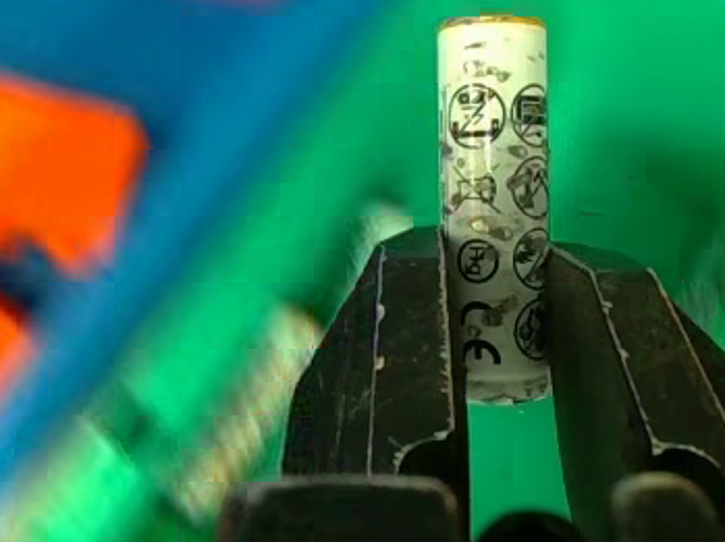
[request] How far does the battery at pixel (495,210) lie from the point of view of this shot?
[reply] 98 mm
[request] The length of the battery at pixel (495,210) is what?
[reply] 47 mm
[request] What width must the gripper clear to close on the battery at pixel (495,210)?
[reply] 13 mm
